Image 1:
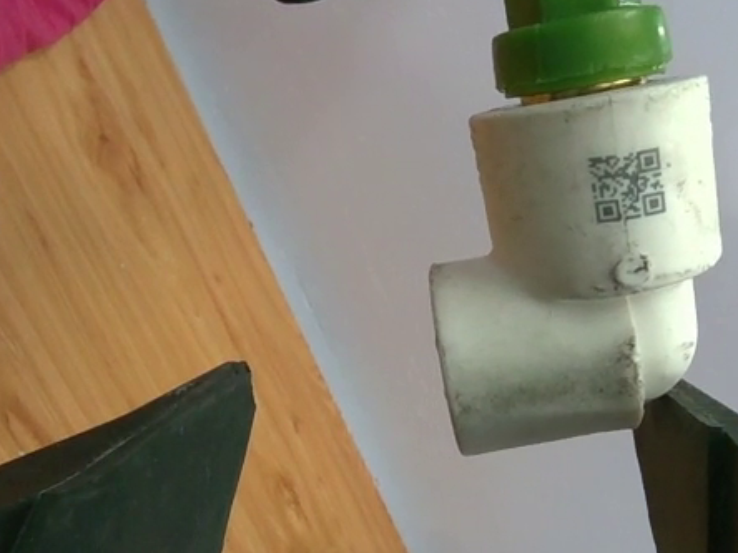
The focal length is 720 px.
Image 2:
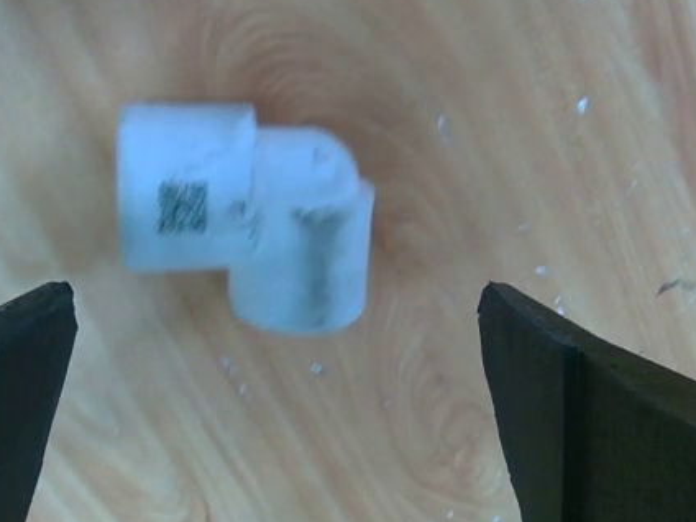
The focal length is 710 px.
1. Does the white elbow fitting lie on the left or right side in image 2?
left
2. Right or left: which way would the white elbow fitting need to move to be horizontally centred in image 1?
left
